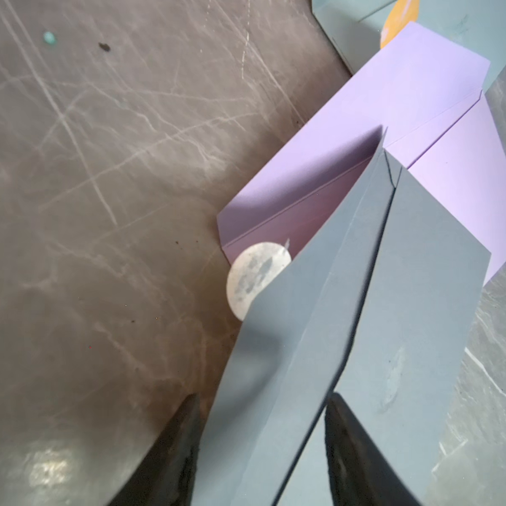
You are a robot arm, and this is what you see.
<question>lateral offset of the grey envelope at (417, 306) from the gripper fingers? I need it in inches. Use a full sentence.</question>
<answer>The TCP must translate sideways to align with the grey envelope at (417, 306), by 3.6 in right.</answer>
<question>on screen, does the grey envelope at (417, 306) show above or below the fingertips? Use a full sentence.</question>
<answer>The grey envelope at (417, 306) appears above the fingertips in the 2D image.</answer>
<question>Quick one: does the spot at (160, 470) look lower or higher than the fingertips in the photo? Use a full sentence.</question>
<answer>The spot at (160, 470) is lower in the photo.</answer>
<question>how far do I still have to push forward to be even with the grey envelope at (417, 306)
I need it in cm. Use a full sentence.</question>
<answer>The forward offset of the grey envelope at (417, 306) from the gripper's fingertips along the tool axis is 7.4 cm.</answer>
